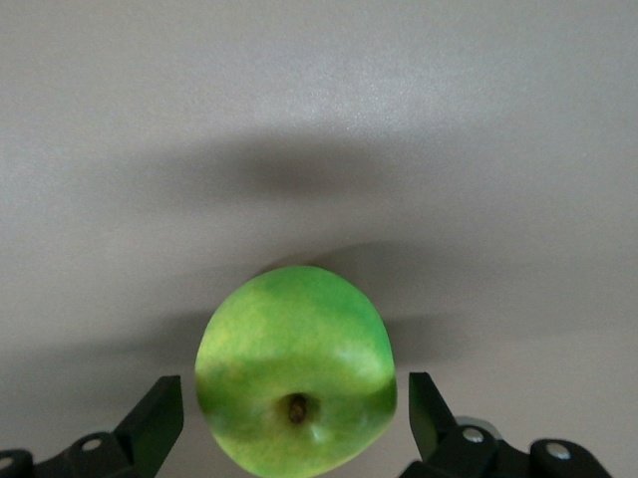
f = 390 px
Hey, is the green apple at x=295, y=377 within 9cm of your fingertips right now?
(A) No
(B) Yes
B
